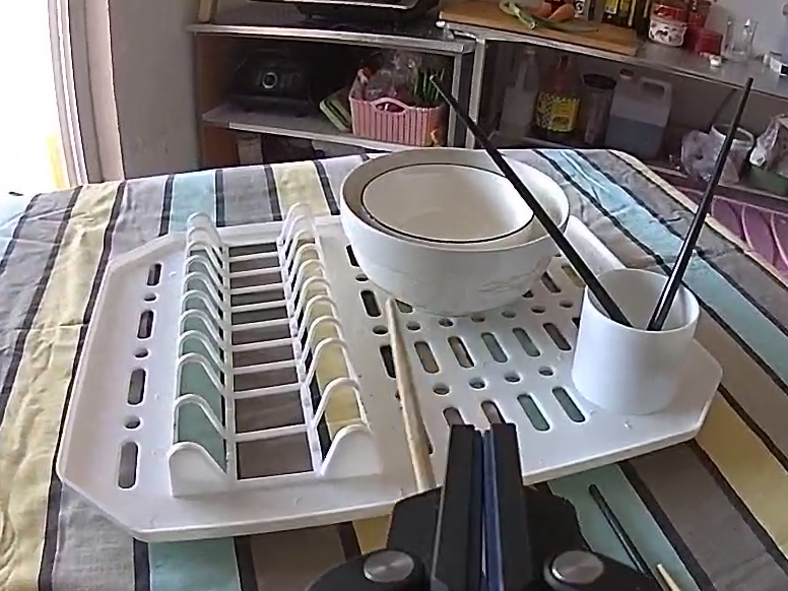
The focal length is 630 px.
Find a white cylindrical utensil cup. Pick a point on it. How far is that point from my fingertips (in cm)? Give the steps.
Where the fingertips would meet: at (484, 444), depth ≈ 13.1 cm
White cylindrical utensil cup: at (626, 370), depth ≈ 34.5 cm
Ahead = object depth − fingertip depth = 34.5 − 13.1 = 21.4 cm
Right of the fingertips ≈ 8.0 cm
Down from the fingertips ≈ 1.5 cm
Total distance = √(ahead² + right² + down²) = √(21.4² + 8.0² + 1.5²) = 22.9 cm
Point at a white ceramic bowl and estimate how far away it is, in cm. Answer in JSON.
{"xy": [490, 251], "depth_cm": 36.9}
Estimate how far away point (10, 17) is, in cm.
122.0
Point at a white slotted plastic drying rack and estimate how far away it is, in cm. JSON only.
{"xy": [237, 342], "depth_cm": 38.4}
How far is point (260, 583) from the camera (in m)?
0.250
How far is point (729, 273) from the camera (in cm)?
54.5
